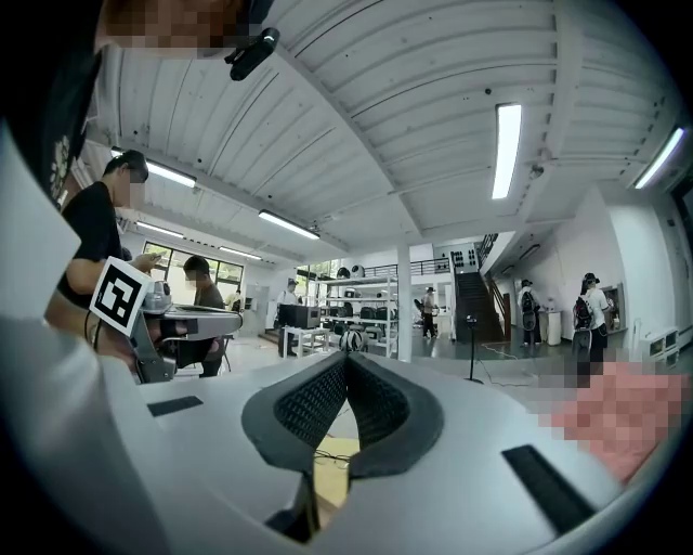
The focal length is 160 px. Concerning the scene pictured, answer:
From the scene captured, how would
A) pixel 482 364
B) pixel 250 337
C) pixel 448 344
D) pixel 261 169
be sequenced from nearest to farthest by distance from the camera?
pixel 261 169, pixel 482 364, pixel 448 344, pixel 250 337

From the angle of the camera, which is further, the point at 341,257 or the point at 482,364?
the point at 341,257

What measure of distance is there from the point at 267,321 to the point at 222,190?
4879 mm

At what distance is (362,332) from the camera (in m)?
2.993

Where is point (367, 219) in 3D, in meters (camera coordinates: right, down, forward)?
(0.392, -1.028, 3.103)

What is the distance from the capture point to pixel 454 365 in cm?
240.6

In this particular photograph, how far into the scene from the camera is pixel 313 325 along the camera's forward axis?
332.7 centimetres

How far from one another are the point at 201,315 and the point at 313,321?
335.8 centimetres

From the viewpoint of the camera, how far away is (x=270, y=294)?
566.5cm

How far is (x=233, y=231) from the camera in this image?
12.200 ft

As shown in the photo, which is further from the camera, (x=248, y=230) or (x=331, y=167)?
(x=248, y=230)

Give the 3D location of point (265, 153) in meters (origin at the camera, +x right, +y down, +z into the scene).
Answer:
(-0.985, -1.433, 1.605)

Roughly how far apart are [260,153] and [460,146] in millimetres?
2310

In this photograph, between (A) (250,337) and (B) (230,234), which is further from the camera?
(A) (250,337)

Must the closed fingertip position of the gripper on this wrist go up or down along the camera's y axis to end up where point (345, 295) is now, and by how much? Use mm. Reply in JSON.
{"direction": "down", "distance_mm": 477}

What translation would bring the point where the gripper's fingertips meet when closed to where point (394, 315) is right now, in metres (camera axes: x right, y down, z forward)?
(1.029, 0.897, 3.310)

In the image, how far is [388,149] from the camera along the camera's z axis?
5.084 ft

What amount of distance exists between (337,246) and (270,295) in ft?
11.004

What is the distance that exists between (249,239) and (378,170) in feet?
13.280

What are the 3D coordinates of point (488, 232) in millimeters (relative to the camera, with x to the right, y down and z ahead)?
(2682, -752, 2504)

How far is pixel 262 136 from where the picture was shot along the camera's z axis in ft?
4.472

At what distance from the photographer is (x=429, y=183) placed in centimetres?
178.2

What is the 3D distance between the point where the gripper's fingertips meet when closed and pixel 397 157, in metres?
2.164

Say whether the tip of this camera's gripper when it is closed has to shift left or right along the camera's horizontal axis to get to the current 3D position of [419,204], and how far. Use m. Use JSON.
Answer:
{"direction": "right", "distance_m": 1.198}

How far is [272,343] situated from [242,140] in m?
5.098

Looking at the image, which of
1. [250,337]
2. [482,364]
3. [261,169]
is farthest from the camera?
[250,337]

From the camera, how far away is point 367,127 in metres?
1.310
